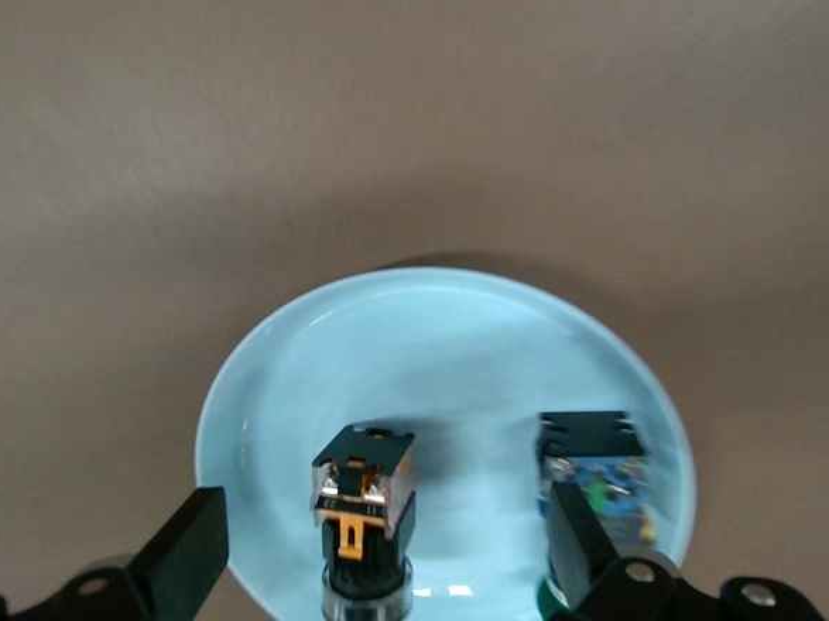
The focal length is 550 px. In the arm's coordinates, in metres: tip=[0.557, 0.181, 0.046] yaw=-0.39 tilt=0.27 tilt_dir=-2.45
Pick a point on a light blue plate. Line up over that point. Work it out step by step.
Light blue plate: pixel (448, 356)
Going straight down, the gripper lands at: (417, 403)
Offset right in the picture ≈ 0.012 m
Offset up in the picture ≈ 0.020 m
Picture right, in the arm's axes = (cos(yaw), sin(yaw)) = (cos(-0.39), sin(-0.39)) = (0.925, -0.380)
Picture up, in the arm's axes = (-sin(yaw), cos(yaw)) = (0.380, 0.925)
Move = offset right × picture right + offset up × picture up = 0.012 × (0.925, -0.380) + 0.020 × (0.380, 0.925) = (0.019, 0.014) m
Target = tip + move = (0.557, 0.181) + (0.019, 0.014) = (0.576, 0.195) m
Length of the move = √(0.019² + 0.014²) = 0.024 m
Lined up before moving (within 0.02 m)? 0.024 ≥ 0.02, so no
